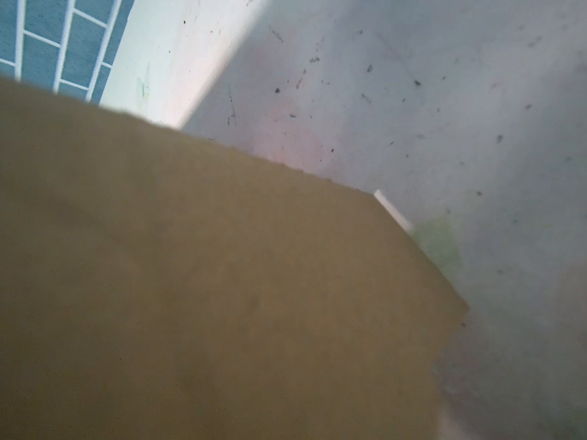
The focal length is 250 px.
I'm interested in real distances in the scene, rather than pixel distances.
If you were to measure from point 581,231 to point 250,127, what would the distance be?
0.15 m

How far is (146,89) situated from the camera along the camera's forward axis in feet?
0.94

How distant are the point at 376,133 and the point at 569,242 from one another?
0.07 metres

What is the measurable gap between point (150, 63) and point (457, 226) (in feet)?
1.08

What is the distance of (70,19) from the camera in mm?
356

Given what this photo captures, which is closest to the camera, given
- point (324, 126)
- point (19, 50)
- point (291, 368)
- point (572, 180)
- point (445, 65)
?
point (291, 368)

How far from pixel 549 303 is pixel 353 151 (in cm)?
8.1

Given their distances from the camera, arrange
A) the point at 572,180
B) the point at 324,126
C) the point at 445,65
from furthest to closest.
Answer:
1. the point at 324,126
2. the point at 445,65
3. the point at 572,180

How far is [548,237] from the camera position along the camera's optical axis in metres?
0.07

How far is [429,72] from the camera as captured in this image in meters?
0.09

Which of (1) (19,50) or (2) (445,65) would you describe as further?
(1) (19,50)

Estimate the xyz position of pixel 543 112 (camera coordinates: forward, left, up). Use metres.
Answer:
(0.070, -0.072, 0.029)

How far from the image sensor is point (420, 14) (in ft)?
0.31

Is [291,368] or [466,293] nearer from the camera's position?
[291,368]

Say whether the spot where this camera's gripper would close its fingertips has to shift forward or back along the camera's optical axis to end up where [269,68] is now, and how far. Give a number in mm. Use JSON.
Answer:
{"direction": "forward", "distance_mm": 57}

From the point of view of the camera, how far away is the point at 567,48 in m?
0.07

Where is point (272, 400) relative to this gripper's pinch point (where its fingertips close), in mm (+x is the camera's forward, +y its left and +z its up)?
(-57, 6, 30)

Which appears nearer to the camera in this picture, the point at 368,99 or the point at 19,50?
the point at 368,99

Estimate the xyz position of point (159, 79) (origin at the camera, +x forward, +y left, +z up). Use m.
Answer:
(0.261, 0.134, 0.133)

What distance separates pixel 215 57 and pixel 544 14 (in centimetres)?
18.4

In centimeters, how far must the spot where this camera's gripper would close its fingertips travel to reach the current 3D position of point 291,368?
6.2

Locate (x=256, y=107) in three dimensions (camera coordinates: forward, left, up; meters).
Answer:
(0.157, 0.022, 0.065)

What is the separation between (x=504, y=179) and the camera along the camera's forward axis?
7.5cm

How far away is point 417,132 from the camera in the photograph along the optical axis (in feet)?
0.30

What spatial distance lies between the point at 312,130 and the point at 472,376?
11.4 cm

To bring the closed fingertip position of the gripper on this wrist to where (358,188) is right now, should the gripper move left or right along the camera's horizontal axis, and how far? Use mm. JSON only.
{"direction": "right", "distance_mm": 26}

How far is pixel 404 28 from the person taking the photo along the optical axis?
0.320ft
